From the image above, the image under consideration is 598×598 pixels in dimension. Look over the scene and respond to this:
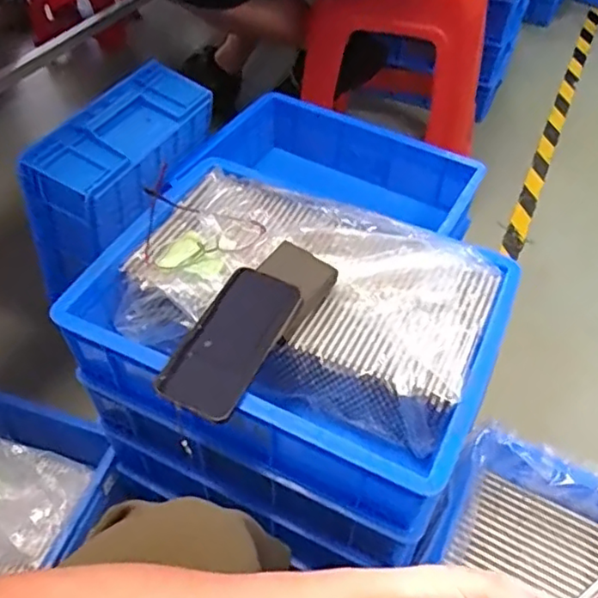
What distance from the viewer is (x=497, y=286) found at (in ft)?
2.131

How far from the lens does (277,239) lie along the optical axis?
69.5 centimetres

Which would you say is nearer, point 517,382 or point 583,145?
point 517,382

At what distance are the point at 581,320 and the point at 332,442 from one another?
2.708 ft

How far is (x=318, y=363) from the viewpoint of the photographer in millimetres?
610

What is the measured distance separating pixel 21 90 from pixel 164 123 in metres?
0.779

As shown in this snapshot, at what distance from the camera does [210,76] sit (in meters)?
1.651

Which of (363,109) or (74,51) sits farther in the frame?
(74,51)

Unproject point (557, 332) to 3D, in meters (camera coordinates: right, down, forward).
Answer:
(0.484, 0.062, 1.143)

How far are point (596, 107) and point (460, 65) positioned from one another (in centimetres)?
75.7

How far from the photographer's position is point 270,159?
43.11 inches

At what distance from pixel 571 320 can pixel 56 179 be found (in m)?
0.943

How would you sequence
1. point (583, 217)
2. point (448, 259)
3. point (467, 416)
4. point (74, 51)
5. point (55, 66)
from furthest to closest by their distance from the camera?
point (74, 51), point (55, 66), point (583, 217), point (448, 259), point (467, 416)

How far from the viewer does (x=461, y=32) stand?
3.443 ft

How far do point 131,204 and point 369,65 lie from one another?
0.686 meters

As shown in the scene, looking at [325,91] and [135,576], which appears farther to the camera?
[325,91]

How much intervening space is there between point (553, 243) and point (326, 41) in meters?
0.640

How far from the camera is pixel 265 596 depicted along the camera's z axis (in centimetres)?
33.6

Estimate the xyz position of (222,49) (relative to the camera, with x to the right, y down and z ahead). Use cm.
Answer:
(-19.2, -63.1, 154.2)

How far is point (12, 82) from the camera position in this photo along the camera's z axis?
4.677 ft

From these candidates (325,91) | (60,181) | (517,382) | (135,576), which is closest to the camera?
(135,576)

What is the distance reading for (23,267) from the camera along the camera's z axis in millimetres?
1201

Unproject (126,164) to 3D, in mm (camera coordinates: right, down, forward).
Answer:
(-231, -181, 819)
